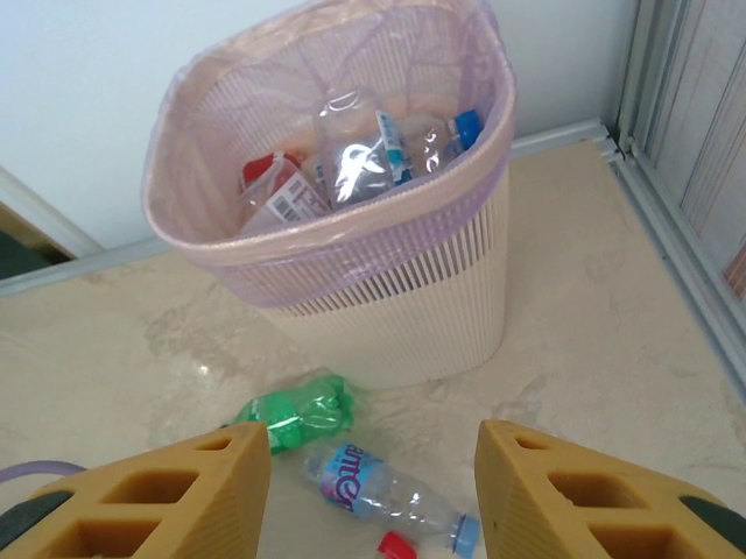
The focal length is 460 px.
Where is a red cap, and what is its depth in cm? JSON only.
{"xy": [398, 542], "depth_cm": 39.2}
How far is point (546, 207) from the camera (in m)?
0.576
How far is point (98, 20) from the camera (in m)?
0.542
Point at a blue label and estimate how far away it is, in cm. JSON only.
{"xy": [347, 471], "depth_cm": 39.9}
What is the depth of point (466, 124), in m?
0.372
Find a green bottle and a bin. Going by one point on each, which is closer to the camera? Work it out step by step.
Green bottle: at (309, 412), depth ≈ 45.6 cm
Bin: at (387, 285), depth ≈ 31.0 cm
Comparison: 31.0 < 45.6
Closer to the camera: bin
